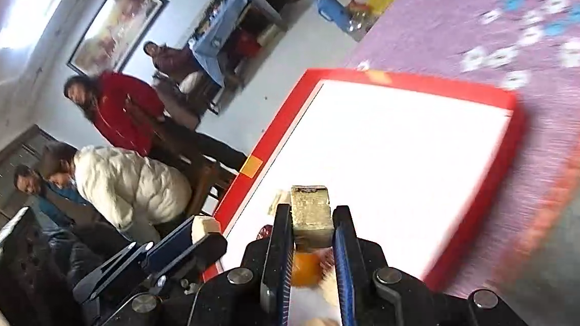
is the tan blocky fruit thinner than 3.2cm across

yep

